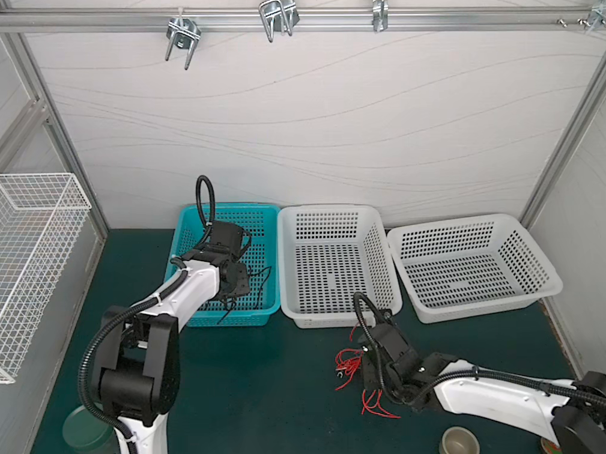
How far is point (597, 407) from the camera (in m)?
0.51
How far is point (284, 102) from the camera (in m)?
0.95
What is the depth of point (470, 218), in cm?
106.3
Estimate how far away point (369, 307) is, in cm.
79.5
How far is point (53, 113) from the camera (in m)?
0.98
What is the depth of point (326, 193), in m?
1.20
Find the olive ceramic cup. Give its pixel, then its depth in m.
(459, 447), 0.855 m
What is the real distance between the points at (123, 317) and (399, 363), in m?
0.42
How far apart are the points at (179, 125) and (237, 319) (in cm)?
49.0
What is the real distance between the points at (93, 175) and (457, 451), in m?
1.06
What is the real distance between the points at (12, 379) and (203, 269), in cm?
29.7
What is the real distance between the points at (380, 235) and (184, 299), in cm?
63.6
